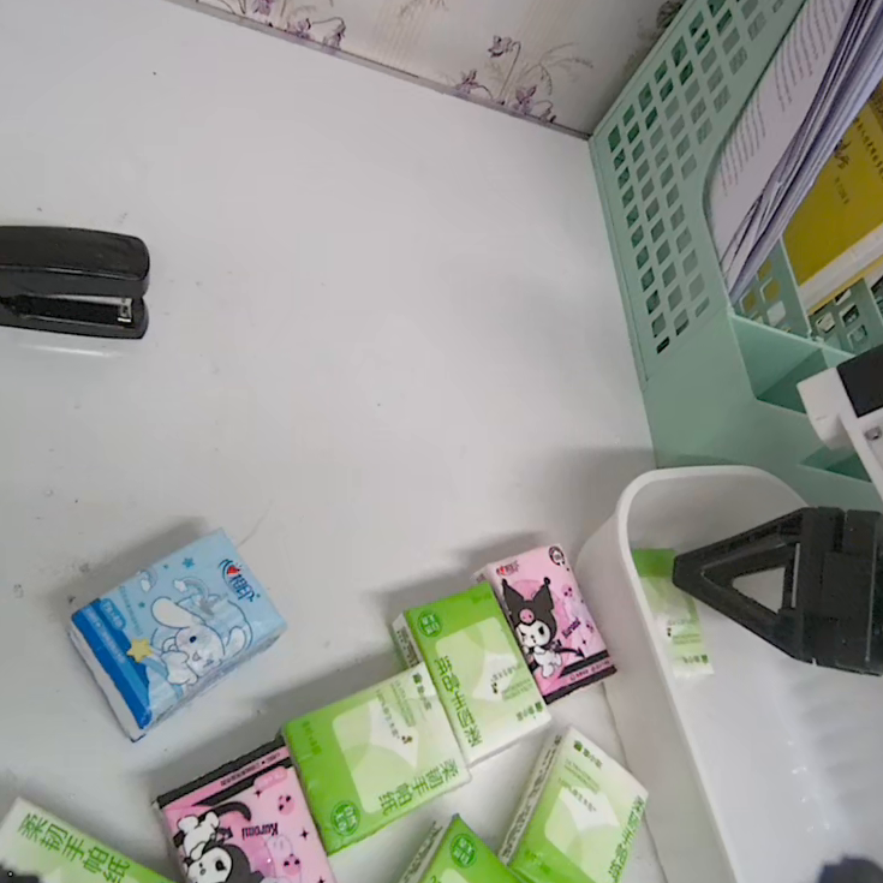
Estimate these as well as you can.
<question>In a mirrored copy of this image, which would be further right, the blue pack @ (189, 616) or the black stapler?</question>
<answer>The black stapler</answer>
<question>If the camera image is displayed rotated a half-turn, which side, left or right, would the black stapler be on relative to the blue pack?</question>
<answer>Right</answer>
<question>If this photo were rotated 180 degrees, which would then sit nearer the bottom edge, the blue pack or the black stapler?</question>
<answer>The black stapler</answer>
